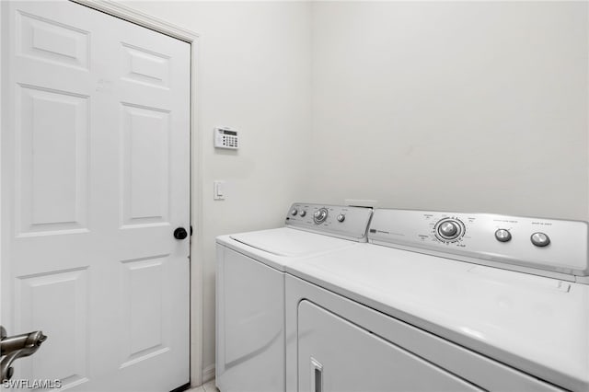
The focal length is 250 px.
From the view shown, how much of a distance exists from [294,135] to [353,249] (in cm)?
116

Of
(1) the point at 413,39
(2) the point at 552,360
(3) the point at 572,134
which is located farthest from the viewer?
(1) the point at 413,39

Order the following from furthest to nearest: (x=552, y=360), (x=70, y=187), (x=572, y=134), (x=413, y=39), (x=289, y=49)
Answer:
1. (x=289, y=49)
2. (x=413, y=39)
3. (x=70, y=187)
4. (x=572, y=134)
5. (x=552, y=360)

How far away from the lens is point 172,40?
1428 millimetres

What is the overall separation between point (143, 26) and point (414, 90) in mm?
1552

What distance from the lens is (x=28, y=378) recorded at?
1090 mm

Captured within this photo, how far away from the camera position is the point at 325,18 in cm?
196

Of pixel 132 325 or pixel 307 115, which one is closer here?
pixel 132 325

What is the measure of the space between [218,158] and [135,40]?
2.43 ft

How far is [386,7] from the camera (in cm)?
156

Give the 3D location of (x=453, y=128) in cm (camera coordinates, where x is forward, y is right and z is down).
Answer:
(129, 83, -35)

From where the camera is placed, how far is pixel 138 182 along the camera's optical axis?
4.38 ft

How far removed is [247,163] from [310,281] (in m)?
1.09

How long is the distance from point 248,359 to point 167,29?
5.85 ft

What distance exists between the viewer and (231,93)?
1.64 m

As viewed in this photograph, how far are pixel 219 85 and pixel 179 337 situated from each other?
157 centimetres

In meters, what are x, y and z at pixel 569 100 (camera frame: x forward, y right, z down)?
(0.99, 1.09, -0.38)

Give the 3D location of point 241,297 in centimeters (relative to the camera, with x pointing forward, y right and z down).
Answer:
(119, -26, 49)

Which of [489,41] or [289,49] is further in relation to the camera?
[289,49]

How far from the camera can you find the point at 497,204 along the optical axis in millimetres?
1162

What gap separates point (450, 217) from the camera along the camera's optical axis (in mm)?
1039

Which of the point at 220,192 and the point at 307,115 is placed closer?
the point at 220,192

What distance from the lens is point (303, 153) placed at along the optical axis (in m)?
2.05
